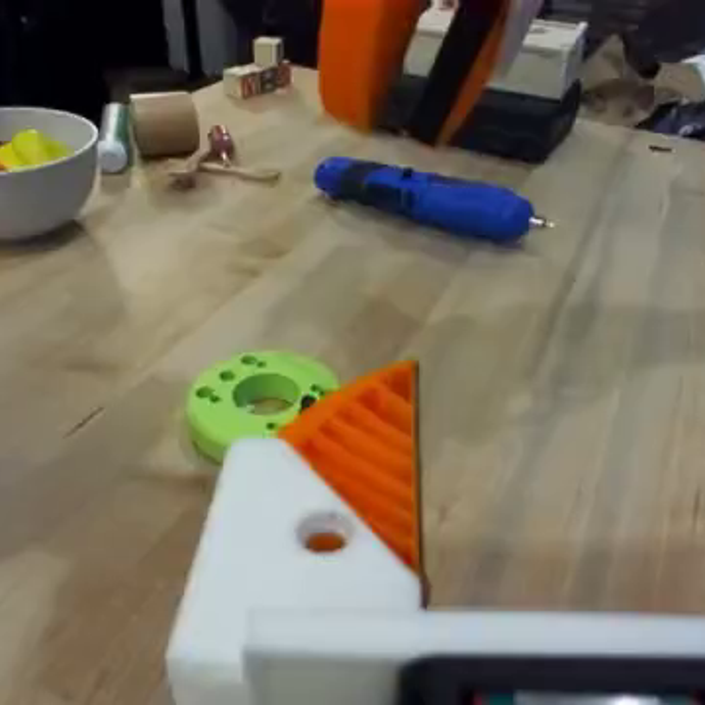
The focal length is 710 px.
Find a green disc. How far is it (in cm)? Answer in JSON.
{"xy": [255, 390], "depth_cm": 42.6}
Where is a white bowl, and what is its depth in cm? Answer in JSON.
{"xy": [2, 204], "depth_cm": 51.9}
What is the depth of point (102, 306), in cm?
50.5
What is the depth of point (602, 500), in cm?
38.8
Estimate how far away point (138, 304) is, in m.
0.510
